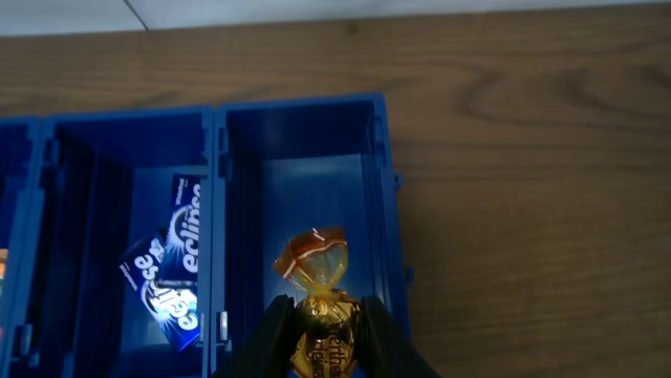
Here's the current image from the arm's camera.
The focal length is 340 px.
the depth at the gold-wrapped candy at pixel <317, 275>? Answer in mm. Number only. 89
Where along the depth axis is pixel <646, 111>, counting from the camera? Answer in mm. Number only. 288
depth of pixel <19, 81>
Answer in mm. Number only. 293
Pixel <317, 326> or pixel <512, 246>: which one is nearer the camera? pixel <317, 326>
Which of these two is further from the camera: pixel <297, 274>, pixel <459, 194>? pixel <459, 194>
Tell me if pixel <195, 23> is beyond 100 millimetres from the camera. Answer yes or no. yes
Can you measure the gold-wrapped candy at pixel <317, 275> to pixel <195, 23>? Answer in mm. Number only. 294
